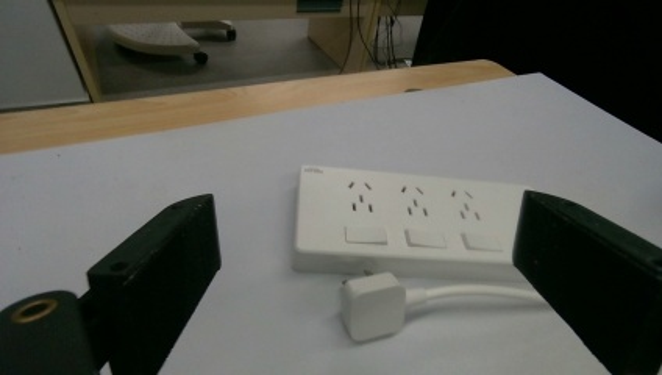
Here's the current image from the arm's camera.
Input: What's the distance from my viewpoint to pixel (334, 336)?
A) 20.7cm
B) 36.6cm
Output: A)
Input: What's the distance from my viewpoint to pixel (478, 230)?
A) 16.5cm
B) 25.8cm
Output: B)
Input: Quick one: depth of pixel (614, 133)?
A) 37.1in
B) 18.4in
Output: B)
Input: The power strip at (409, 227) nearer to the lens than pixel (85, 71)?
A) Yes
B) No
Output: A)
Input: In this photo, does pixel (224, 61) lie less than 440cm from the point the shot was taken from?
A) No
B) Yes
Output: B)
